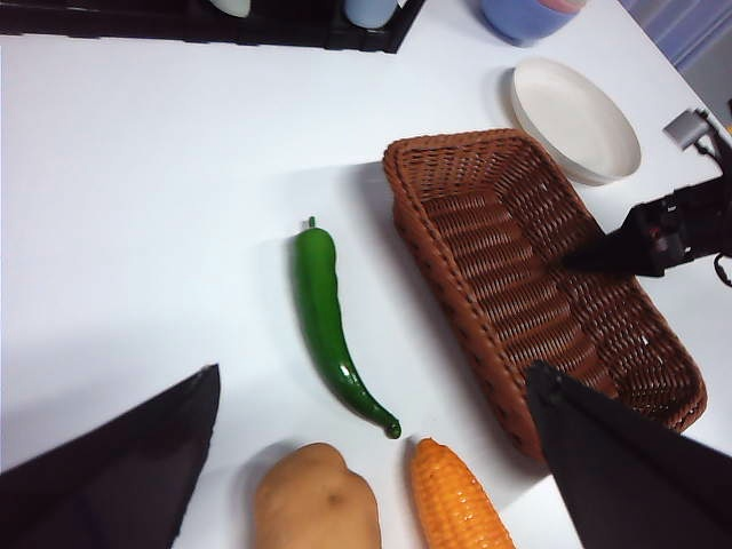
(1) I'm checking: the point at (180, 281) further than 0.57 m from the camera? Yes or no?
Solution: no
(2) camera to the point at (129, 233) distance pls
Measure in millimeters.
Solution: approx. 358 mm
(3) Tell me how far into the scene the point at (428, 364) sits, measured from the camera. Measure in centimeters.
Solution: approx. 40.8 cm
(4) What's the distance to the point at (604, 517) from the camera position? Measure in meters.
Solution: approx. 0.098 m
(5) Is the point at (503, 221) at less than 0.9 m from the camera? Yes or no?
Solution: yes
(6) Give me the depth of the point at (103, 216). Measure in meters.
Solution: approx. 0.355 m
